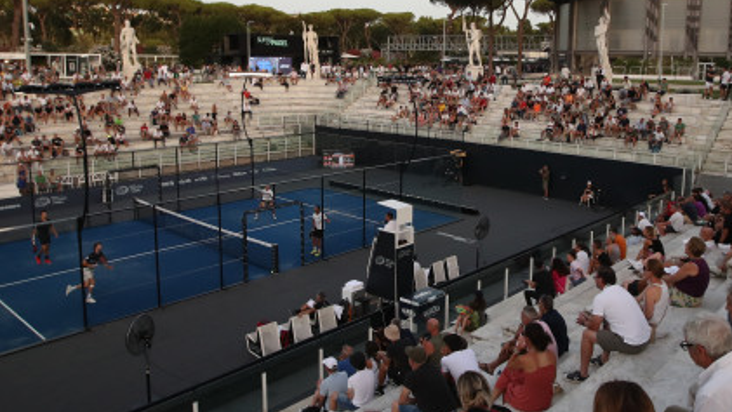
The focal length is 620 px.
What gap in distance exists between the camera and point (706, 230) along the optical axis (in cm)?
1235

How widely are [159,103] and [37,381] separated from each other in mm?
27565

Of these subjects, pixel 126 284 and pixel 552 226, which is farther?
pixel 552 226

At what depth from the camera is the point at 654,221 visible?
1783 cm

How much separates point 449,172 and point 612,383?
23.7 m

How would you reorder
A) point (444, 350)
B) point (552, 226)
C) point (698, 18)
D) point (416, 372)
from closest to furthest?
point (416, 372)
point (444, 350)
point (552, 226)
point (698, 18)

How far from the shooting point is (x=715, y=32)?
183ft

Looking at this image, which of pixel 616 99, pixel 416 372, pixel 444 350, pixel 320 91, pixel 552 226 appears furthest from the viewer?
pixel 320 91

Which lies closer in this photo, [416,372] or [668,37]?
[416,372]

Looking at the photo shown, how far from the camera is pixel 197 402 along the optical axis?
28.7 feet

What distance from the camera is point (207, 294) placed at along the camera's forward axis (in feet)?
52.7

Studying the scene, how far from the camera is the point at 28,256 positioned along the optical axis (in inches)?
792

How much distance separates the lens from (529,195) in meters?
26.2

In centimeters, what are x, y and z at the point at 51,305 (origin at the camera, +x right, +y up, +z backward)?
(-747, -232, -1617)

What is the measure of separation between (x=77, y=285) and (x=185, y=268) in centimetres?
278

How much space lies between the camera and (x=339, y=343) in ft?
36.9

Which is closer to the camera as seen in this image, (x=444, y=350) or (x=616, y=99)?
(x=444, y=350)

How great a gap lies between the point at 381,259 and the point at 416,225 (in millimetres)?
9090

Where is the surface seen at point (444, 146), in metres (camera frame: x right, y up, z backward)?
(3.81, 2.85, -29.20)

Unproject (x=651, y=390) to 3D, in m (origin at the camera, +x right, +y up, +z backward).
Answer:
(2.70, -1.73, -5.76)

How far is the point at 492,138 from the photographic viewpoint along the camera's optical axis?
92.3ft

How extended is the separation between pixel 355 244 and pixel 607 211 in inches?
399

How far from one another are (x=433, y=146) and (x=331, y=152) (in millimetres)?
5522
